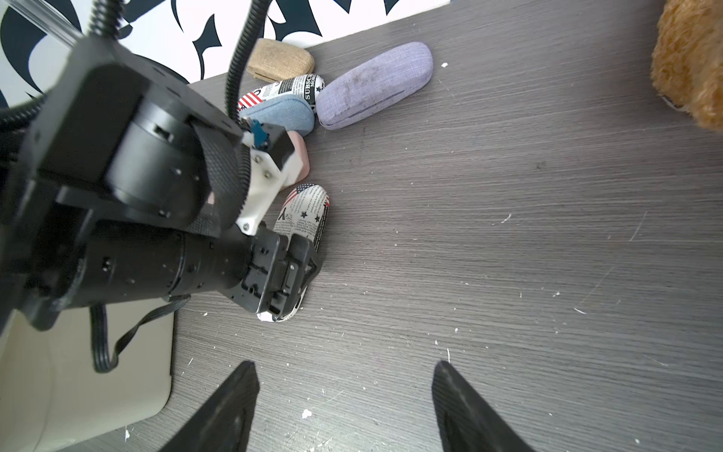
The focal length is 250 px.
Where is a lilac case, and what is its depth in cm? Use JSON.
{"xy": [382, 80], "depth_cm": 31.4}
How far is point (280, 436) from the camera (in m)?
0.264
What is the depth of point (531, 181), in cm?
24.9
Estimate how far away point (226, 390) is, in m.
0.076
